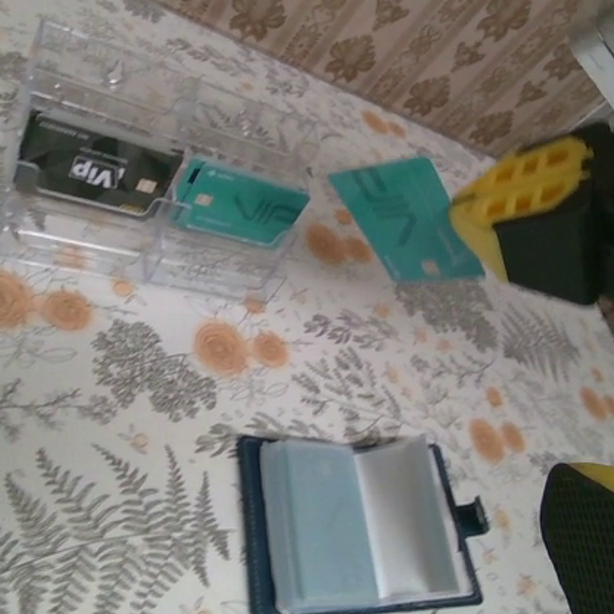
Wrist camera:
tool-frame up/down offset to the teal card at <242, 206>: down by 5.5 cm
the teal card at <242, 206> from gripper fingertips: 31.9 cm
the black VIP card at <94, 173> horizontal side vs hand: left
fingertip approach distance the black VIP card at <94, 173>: 27.5 cm
